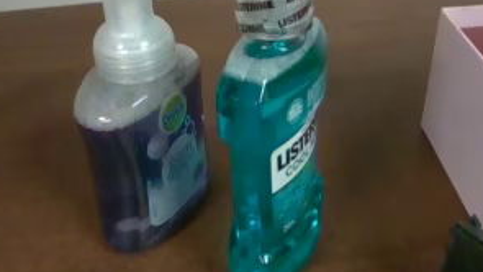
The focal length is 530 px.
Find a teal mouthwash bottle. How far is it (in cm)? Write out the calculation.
Pixel: (274, 140)
Edge pixels: (218, 117), (315, 117)
Size in pixels = 315 - 218 = 97 px
Actual size ~ 4.3 cm
Depth = focal length * actual size / size in pixels = 530 * 4.3 / 97 = 23.5 cm
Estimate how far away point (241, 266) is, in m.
0.26
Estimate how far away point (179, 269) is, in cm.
29.4
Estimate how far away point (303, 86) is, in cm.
21.9
